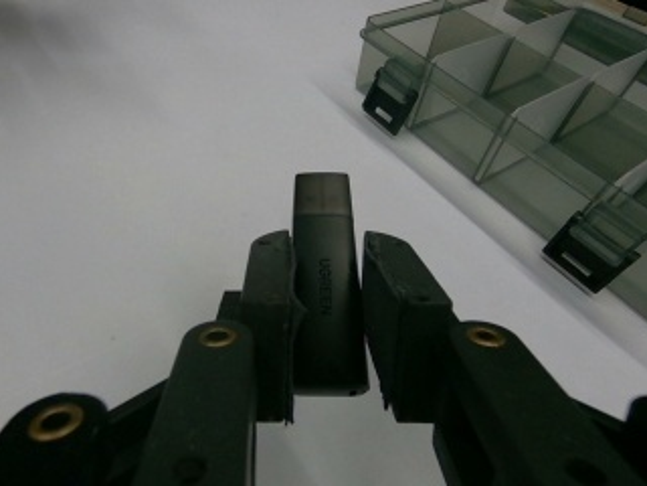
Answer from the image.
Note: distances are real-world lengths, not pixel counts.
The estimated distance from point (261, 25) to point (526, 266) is 23.6 cm.
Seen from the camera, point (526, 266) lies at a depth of 19.8 cm.
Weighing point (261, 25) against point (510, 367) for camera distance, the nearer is point (510, 367).
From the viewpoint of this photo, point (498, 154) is 20.6 cm away.
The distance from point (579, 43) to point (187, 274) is 27.2 cm.
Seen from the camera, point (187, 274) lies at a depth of 17.0 cm.
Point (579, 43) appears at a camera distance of 27.9 cm.
